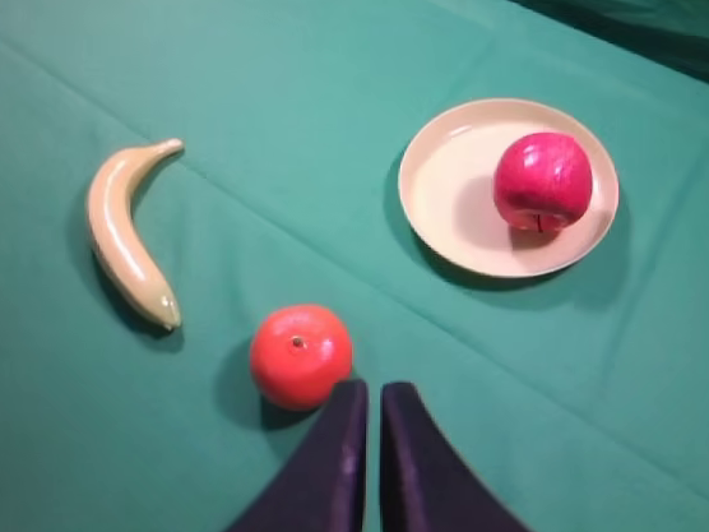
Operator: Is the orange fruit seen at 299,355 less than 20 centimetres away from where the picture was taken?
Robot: No.
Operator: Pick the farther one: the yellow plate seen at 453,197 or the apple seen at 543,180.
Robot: The yellow plate is more distant.
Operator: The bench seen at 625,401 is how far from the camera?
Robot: Around 45 centimetres.
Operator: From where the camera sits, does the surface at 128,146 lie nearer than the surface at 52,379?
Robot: No.
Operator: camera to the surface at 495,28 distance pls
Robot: Looks like 62 centimetres.
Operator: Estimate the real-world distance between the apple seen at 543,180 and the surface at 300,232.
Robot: It's about 20 centimetres.
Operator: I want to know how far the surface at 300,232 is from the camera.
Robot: 53 centimetres, roughly.
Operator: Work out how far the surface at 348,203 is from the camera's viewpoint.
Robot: I'd estimate 54 centimetres.
